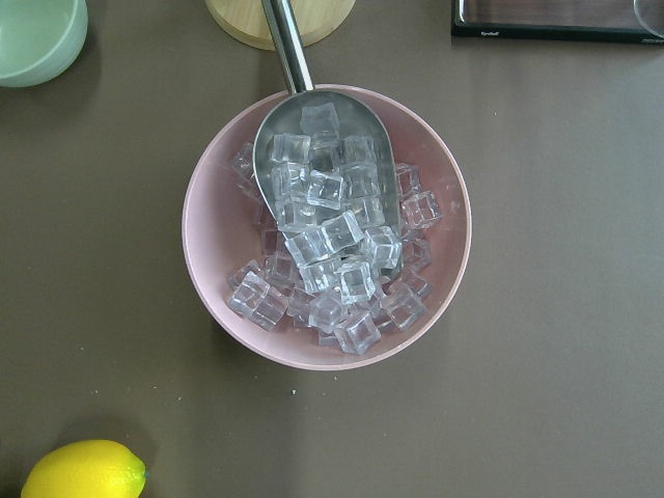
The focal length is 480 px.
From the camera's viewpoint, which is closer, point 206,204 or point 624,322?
point 206,204

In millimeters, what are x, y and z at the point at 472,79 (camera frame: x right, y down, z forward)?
(127, -154, 439)

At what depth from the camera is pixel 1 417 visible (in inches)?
16.24

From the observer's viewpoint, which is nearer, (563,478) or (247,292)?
(247,292)

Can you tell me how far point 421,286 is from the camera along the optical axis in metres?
0.356

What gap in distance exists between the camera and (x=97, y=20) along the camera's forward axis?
45.8cm

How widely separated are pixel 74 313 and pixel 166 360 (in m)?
0.093

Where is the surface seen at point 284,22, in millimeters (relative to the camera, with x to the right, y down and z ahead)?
(-32, -148, 314)

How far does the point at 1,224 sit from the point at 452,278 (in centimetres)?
40.0

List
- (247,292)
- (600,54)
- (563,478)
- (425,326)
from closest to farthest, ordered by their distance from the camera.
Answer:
(425,326), (247,292), (563,478), (600,54)

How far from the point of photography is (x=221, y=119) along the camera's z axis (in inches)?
17.39

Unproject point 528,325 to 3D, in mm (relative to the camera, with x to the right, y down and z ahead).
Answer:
(167, 66, 410)

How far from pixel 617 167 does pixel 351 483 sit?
0.358m

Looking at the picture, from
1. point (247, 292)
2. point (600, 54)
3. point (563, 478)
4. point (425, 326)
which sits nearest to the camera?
point (425, 326)

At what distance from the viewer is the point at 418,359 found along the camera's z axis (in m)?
0.409

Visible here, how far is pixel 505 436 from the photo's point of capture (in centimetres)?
39.8

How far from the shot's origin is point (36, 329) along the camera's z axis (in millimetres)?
421

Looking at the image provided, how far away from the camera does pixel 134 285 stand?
16.69 inches

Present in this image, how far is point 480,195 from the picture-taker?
425mm

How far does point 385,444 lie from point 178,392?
180mm

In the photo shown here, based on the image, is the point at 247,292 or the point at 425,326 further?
the point at 247,292

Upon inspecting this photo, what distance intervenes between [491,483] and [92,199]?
424mm

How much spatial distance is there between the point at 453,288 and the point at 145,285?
0.876 feet
